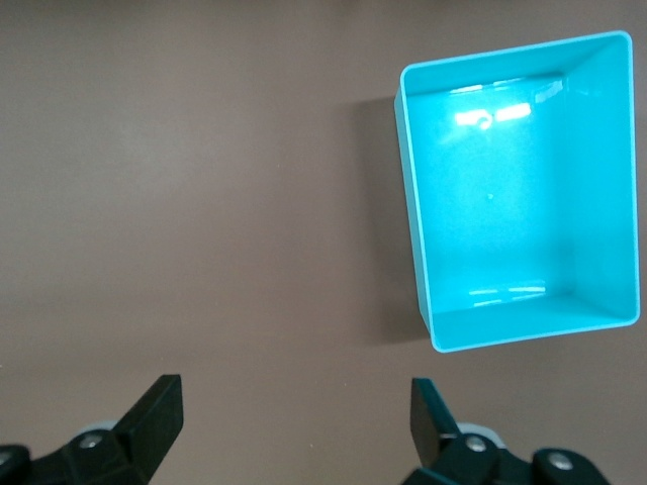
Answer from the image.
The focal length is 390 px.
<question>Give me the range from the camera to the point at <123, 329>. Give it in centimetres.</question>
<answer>55.3</answer>
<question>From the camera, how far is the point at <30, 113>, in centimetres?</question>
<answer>50.9</answer>
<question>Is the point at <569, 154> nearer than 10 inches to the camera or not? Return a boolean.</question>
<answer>False</answer>
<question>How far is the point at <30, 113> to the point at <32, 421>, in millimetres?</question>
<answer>442</answer>
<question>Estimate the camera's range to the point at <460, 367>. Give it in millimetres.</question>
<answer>559</answer>
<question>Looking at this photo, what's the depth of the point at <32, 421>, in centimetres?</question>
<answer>57.5</answer>
